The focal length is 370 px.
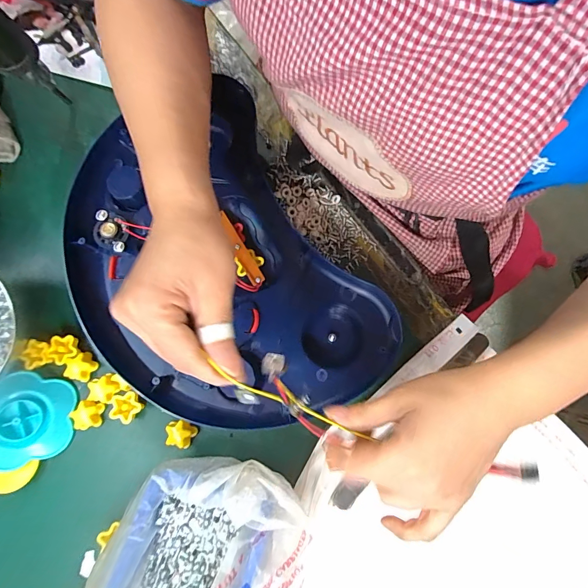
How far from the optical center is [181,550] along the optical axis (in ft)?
0.992

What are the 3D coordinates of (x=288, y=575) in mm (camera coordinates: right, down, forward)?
(0, 192, 260)

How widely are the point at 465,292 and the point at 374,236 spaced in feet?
0.525

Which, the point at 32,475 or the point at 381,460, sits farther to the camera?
the point at 32,475

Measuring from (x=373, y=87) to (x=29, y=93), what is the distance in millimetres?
423

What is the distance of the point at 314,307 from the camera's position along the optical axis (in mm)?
334

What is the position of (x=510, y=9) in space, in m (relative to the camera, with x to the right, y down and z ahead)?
(0.087, -0.113, 0.132)

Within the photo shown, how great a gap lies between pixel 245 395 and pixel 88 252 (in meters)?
0.211

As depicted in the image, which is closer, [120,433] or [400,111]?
[400,111]

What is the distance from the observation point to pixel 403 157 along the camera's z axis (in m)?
0.223

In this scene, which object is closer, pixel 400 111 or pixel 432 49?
pixel 432 49

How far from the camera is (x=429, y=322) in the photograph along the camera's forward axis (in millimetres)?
351

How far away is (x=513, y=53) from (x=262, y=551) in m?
0.333

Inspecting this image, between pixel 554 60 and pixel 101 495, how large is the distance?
445 millimetres

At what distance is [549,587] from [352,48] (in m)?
0.433

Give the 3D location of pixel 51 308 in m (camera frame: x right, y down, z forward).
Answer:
(-0.228, 0.012, 0.380)

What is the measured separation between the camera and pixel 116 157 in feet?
1.199

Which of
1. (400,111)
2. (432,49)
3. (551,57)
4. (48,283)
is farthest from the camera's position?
(48,283)

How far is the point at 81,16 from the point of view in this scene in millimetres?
442

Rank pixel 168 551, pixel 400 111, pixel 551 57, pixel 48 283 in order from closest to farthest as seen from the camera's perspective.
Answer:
pixel 551 57, pixel 400 111, pixel 168 551, pixel 48 283

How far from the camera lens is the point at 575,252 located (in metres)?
1.130

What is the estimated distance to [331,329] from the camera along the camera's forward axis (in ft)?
1.123

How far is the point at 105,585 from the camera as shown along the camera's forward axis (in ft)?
0.878
